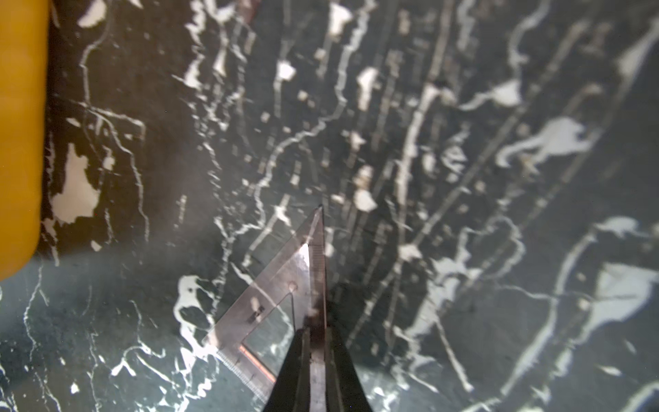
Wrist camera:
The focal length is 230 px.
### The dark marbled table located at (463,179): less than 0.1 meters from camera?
Yes

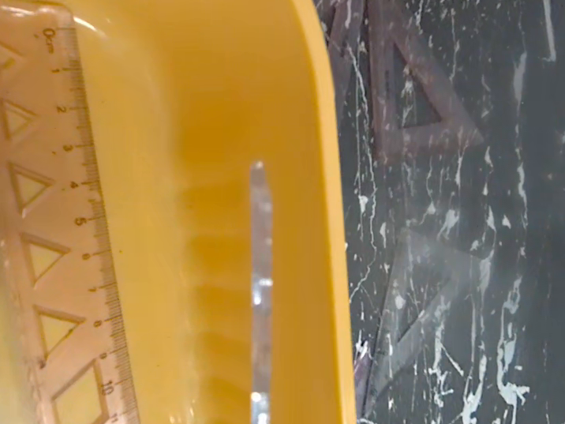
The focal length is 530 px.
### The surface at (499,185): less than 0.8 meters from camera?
Yes

